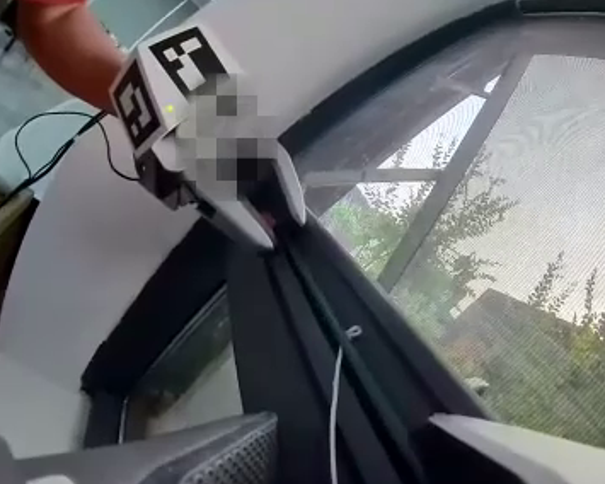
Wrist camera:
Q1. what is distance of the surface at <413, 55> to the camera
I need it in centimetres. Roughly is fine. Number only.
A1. 41

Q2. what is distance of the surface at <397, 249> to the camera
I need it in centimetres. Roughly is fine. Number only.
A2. 61

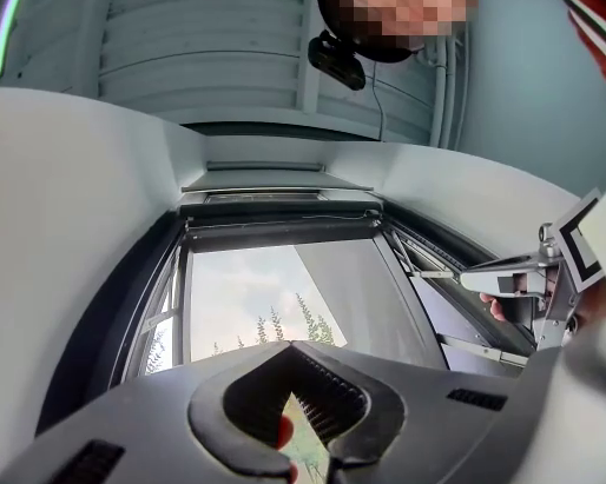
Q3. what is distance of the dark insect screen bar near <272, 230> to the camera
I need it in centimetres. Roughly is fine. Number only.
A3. 54

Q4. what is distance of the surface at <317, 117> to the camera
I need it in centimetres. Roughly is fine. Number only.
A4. 118

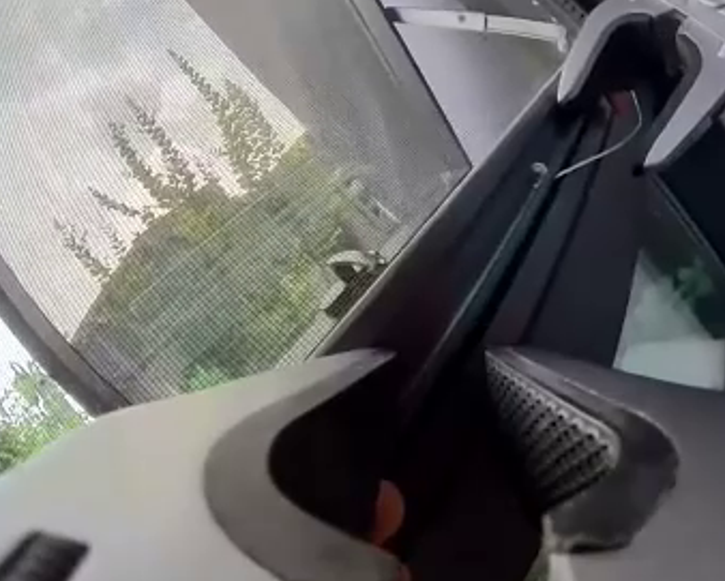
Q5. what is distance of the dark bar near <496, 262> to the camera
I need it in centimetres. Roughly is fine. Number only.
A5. 12

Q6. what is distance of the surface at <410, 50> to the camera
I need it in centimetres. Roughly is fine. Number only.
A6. 48

